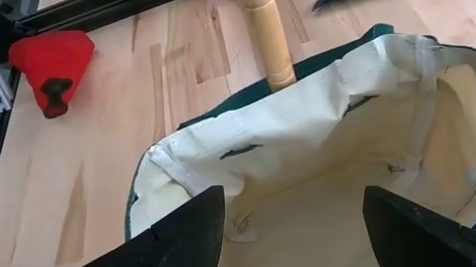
quick check: the bag @ (405, 117) left or right of the tool tip
right

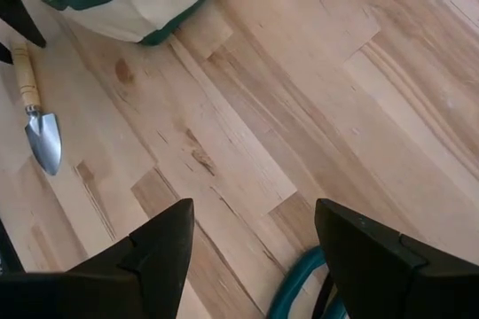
quick check: the shiny metal trowel @ (43, 132) left or right of the tool tip
left

